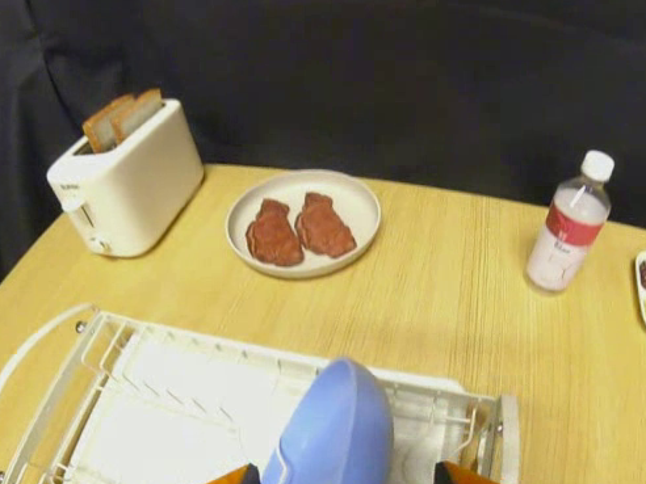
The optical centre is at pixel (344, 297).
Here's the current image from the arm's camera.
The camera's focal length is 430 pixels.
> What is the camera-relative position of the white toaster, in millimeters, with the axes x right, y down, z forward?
-260, -151, 449
